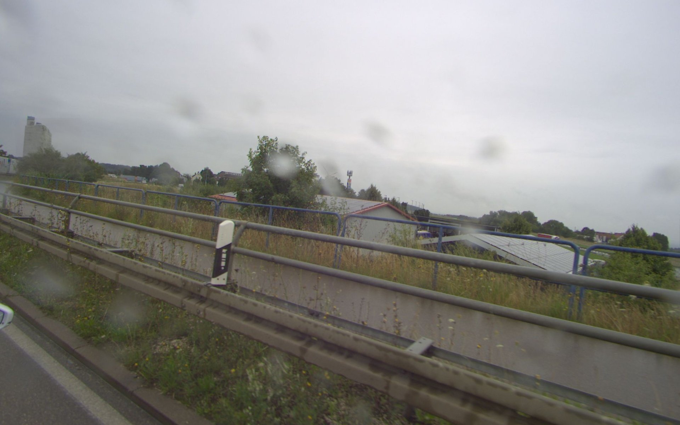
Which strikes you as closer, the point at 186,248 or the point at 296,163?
the point at 186,248

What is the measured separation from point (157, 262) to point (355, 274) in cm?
342

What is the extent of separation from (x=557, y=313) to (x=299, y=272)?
4.49m

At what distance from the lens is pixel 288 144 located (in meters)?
17.2

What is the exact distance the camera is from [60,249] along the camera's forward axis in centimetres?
476

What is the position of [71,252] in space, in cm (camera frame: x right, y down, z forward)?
(-346, 38, 447)

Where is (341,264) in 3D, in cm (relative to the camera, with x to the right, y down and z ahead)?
(0, 80, 689)

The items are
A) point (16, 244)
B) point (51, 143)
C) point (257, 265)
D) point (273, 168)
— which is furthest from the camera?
point (51, 143)

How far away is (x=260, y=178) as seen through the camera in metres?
16.5

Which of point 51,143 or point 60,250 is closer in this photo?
point 60,250

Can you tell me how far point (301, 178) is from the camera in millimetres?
17093

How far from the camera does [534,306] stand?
5325 mm

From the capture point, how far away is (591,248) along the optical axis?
485 centimetres

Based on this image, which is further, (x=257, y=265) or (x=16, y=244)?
(x=257, y=265)

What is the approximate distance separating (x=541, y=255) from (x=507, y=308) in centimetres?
151

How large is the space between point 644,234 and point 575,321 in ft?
183

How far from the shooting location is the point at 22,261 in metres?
5.47

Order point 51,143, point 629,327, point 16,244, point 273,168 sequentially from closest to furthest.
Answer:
1. point 629,327
2. point 16,244
3. point 273,168
4. point 51,143

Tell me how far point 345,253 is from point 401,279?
160cm

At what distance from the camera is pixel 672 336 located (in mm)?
4326

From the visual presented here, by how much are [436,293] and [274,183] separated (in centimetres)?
1280

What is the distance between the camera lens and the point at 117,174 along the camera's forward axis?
43199mm

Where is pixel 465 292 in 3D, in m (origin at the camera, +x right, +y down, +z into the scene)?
(2.01, 1.10, 5.69)
